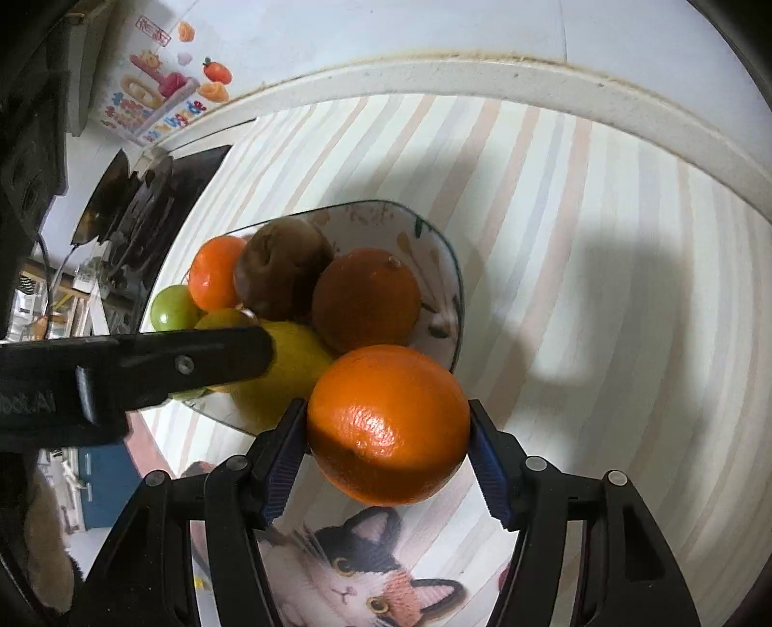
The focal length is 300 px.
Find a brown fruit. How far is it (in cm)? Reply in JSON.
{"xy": [365, 294], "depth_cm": 13.0}
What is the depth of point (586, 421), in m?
0.13
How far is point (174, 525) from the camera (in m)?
0.05
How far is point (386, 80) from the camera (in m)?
0.23
